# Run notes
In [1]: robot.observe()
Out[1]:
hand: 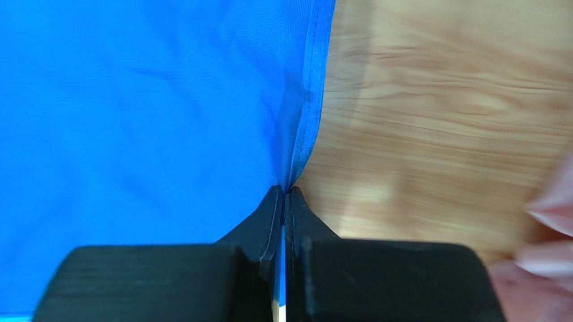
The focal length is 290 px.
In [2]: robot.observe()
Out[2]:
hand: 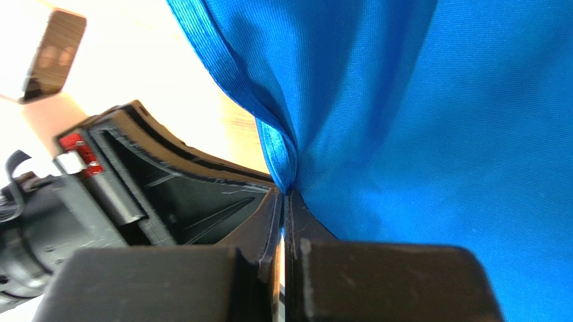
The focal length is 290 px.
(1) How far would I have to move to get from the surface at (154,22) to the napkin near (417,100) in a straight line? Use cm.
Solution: roughly 26 centimetres
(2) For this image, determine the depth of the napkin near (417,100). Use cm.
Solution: roughly 14 centimetres
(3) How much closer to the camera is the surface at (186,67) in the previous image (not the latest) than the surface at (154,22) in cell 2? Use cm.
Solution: 12 centimetres
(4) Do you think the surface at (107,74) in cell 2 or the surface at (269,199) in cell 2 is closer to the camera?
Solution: the surface at (269,199) in cell 2
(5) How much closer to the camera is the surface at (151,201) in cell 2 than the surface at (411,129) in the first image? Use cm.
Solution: 3 centimetres
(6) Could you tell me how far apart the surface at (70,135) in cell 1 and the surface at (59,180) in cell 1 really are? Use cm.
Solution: roughly 3 centimetres
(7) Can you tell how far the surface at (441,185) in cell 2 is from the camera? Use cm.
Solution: roughly 15 centimetres
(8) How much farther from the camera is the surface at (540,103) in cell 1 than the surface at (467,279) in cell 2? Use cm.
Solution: 14 centimetres
